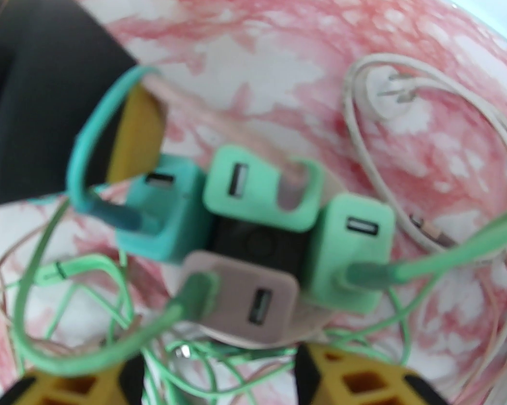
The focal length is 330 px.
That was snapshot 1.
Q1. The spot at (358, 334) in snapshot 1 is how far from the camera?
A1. 162 mm

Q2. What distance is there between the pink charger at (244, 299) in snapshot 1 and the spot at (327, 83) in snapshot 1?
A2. 163 mm

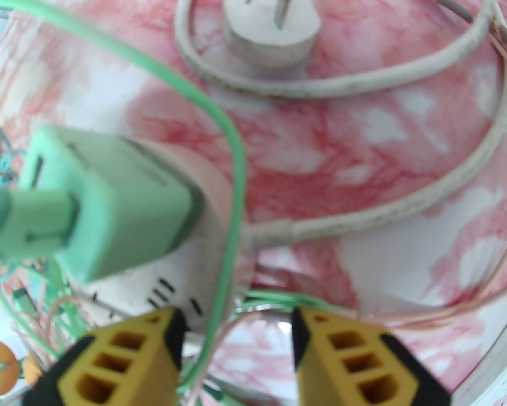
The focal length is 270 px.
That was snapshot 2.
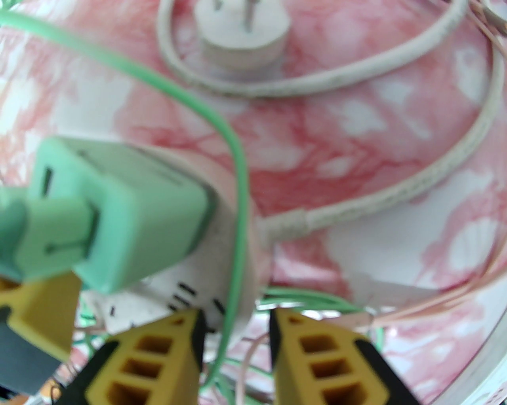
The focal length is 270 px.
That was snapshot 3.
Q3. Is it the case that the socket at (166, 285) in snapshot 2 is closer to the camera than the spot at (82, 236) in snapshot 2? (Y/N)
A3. N

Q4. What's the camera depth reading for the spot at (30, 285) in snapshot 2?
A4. 243 mm

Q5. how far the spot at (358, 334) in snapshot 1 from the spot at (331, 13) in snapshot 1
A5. 232 mm

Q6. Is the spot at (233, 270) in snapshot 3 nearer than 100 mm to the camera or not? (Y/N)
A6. Y

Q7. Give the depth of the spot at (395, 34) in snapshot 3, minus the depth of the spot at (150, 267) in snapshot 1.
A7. -106 mm

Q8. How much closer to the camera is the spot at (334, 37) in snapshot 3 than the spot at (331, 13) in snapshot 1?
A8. 135 mm

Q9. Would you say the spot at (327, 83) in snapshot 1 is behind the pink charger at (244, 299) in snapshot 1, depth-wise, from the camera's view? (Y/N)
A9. Y

